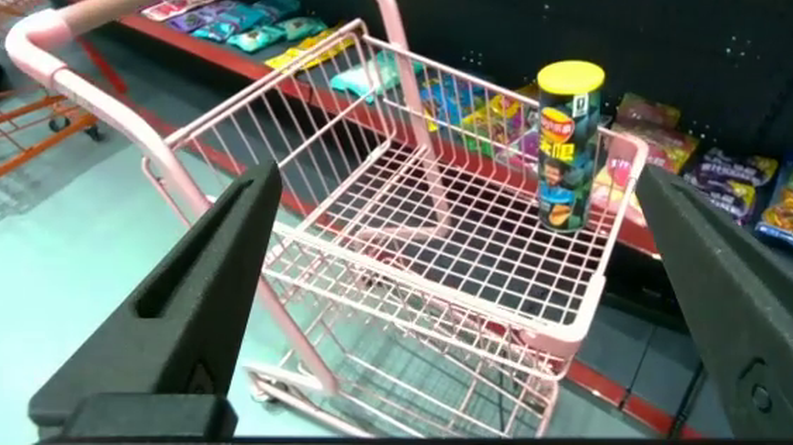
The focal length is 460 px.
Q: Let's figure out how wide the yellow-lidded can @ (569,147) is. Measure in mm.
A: 69
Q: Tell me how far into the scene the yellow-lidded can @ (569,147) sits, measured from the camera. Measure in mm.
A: 522
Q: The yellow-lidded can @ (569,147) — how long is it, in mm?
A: 219
